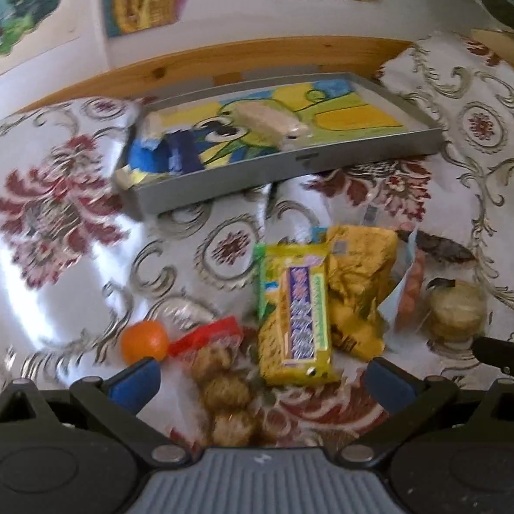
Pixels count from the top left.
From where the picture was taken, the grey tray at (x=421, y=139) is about 311 mm away.
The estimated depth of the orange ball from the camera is 217 mm.
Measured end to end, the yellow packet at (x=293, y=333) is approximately 108 mm.
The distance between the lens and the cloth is 237 mm.
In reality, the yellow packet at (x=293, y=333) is 49 mm wide.
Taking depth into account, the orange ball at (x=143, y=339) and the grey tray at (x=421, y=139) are 348 mm apart.
